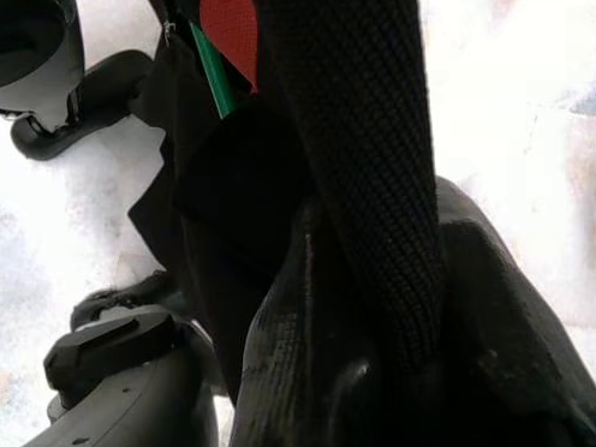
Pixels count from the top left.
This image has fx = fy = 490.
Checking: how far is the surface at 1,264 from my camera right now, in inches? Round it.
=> 24
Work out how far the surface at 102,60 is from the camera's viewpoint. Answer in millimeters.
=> 591
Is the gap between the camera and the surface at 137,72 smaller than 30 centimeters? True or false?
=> false
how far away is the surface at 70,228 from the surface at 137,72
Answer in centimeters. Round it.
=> 22
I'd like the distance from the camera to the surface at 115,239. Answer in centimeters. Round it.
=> 63
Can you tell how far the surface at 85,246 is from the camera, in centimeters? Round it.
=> 62
